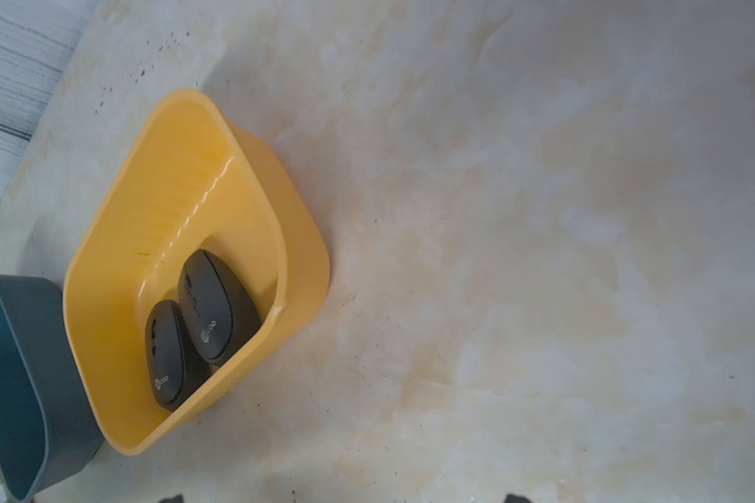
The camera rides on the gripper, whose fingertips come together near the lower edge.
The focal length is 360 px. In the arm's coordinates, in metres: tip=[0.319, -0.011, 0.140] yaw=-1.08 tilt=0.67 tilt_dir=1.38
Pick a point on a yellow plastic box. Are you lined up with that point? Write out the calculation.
Yellow plastic box: pixel (201, 190)
Spot straight below the gripper: (465, 380)
Offset right in the image ≈ -0.212 m
Offset up in the image ≈ 0.118 m
Image right, in the arm's axes = (cos(yaw), sin(yaw)) = (cos(-1.08), sin(-1.08)) = (0.471, -0.882)
Image up, in the arm's axes = (-sin(yaw), cos(yaw)) = (0.882, 0.471)
Move = offset right × image right + offset up × image up = -0.212 × (0.471, -0.882) + 0.118 × (0.882, 0.471) = (0.004, 0.243) m
New position = tip + move = (0.319, -0.011) + (0.004, 0.243) = (0.323, 0.232) m
Length of the move = √(0.004² + 0.243²) = 0.243 m
Lined up (within 0.02 m)? 0.243 ≥ 0.02, so no
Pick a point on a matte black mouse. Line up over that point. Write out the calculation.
Matte black mouse: pixel (219, 310)
Spot straight below the gripper: (465, 380)
Offset right in the image ≈ -0.167 m
Offset up in the image ≈ 0.030 m
Image right, in the arm's axes = (cos(yaw), sin(yaw)) = (cos(-1.08), sin(-1.08)) = (0.471, -0.882)
Image up, in the arm's axes = (-sin(yaw), cos(yaw)) = (0.882, 0.471)
Move = offset right × image right + offset up × image up = -0.167 × (0.471, -0.882) + 0.030 × (0.882, 0.471) = (-0.052, 0.161) m
New position = tip + move = (0.319, -0.011) + (-0.052, 0.161) = (0.267, 0.150) m
Length of the move = √((-0.052)² + 0.161²) = 0.169 m
Lined up already (within 0.02 m)? 0.169 ≥ 0.02, so no
